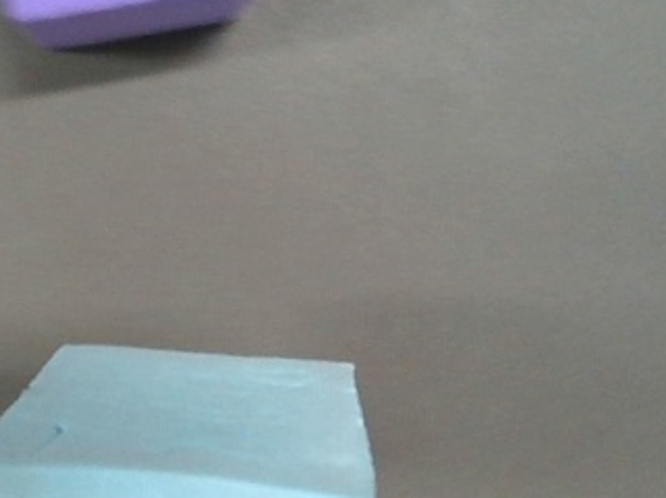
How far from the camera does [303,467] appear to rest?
0.12 metres

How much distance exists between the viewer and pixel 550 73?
28.7cm

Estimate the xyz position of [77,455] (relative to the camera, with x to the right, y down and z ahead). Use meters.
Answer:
(-0.037, 0.030, 0.110)

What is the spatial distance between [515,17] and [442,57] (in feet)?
0.09

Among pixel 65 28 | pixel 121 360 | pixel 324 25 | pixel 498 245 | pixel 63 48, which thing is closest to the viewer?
pixel 121 360

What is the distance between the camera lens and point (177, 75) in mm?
259

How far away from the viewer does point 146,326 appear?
0.27 metres

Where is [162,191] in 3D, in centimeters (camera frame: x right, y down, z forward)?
(-5.6, -1.9, 26.2)

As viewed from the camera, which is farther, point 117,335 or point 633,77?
point 633,77

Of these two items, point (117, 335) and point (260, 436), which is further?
point (117, 335)

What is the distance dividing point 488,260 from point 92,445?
19.8 centimetres

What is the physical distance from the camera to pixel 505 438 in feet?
0.98

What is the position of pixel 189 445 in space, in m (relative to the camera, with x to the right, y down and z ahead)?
(-0.022, 0.030, 0.118)

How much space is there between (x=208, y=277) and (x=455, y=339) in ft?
0.29

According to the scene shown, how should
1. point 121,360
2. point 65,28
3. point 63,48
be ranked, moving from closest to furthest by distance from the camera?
point 121,360 < point 65,28 < point 63,48

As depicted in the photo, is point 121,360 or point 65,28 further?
point 65,28

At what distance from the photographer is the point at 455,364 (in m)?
0.29

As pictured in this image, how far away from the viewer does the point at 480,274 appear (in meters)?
0.29

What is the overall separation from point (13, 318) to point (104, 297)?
3.1 centimetres

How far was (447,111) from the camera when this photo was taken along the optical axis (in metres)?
0.28

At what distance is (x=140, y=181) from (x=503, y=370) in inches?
5.66

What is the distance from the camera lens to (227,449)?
0.12 metres

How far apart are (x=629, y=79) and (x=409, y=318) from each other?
0.11 meters
